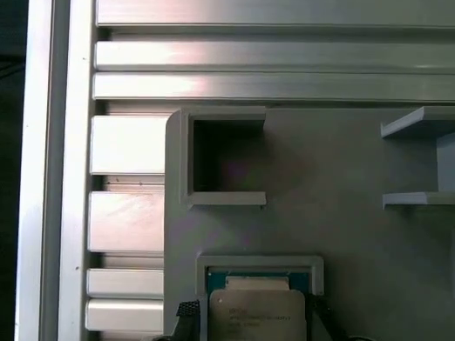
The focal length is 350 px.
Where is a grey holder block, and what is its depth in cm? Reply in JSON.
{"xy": [216, 134], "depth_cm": 16.2}
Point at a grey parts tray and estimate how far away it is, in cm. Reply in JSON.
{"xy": [323, 164], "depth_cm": 17.1}
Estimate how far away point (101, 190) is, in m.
0.184
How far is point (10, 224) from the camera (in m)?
1.021
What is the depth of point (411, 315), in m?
0.167
